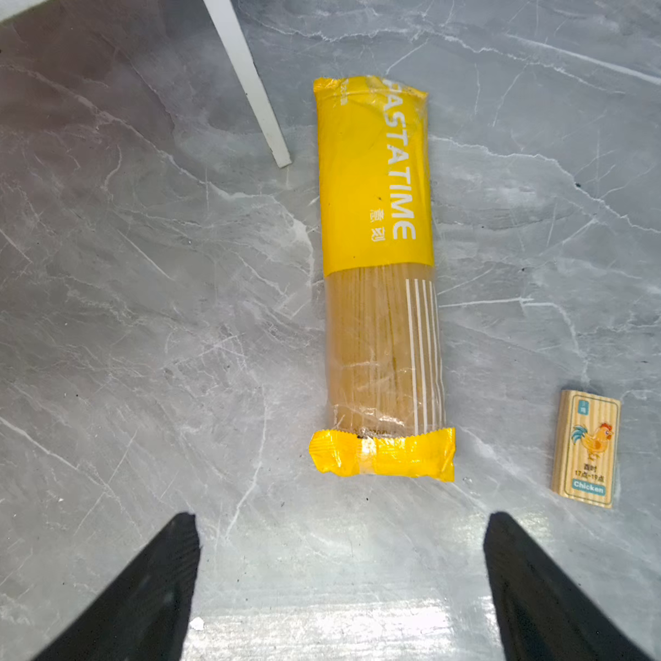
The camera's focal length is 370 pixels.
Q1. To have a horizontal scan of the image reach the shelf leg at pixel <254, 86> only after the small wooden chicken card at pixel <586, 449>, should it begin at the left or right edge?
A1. Right

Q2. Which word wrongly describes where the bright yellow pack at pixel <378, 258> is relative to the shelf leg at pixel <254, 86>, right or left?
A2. Left

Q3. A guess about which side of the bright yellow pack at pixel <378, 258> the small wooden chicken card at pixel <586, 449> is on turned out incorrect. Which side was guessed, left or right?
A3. Left

